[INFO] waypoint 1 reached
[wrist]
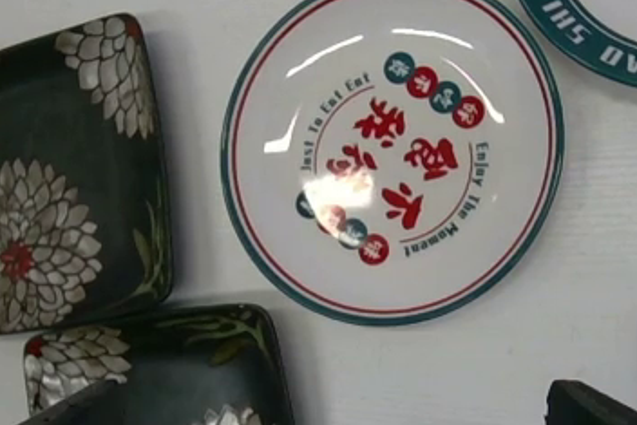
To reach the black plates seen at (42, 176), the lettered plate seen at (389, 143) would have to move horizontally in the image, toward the left.
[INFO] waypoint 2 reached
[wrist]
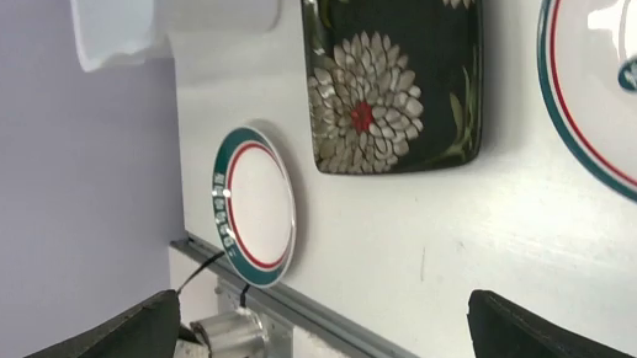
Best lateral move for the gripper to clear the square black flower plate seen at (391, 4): left.
